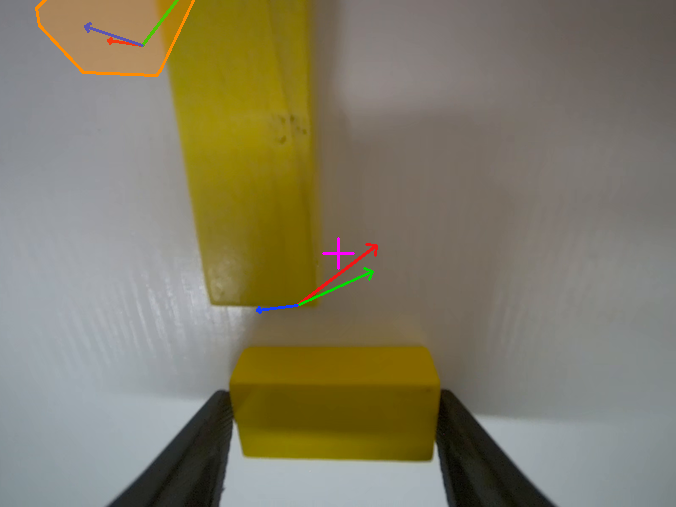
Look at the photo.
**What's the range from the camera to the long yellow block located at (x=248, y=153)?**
The long yellow block located at (x=248, y=153) lies at roughly 2.6 in from the camera.

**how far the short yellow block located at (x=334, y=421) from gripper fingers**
From the end effector fingertips to the short yellow block located at (x=334, y=421) it is 0.5 in.

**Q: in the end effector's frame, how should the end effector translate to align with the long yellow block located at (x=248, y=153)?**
In the wrist camera view, aligning the jaws with the long yellow block located at (x=248, y=153) takes a move of 0.7 in to the left and 3.0 in up.

